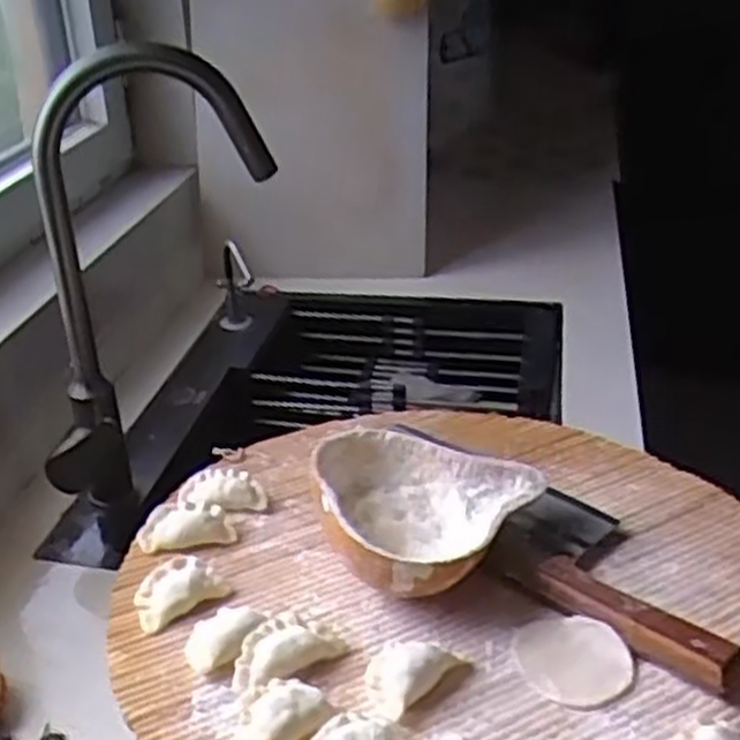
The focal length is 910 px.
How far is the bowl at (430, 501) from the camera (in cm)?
57.1
